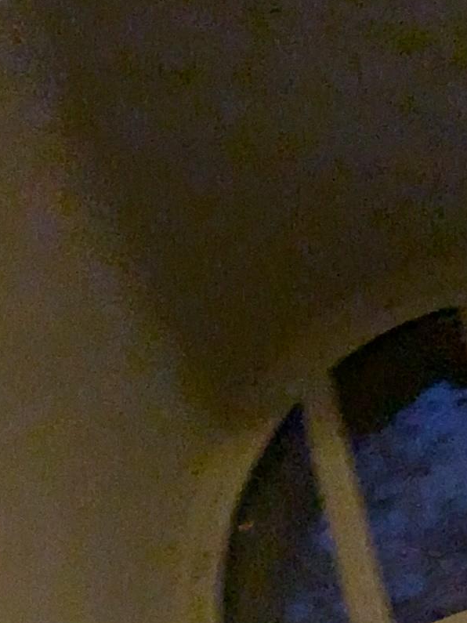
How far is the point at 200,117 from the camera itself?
3.29m

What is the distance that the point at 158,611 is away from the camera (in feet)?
12.2

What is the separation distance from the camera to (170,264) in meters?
3.58

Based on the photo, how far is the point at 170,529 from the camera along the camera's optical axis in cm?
382

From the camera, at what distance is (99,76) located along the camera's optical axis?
125 inches

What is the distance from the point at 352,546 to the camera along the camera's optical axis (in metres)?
3.34

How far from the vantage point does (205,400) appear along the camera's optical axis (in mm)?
3841

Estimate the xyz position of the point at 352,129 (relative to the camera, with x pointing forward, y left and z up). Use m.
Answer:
(3.31, -0.30, 0.46)

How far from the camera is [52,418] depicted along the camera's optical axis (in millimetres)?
3540

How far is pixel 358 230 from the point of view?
3.63 m

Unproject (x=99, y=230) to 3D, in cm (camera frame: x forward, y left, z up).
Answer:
(344, 36, 22)
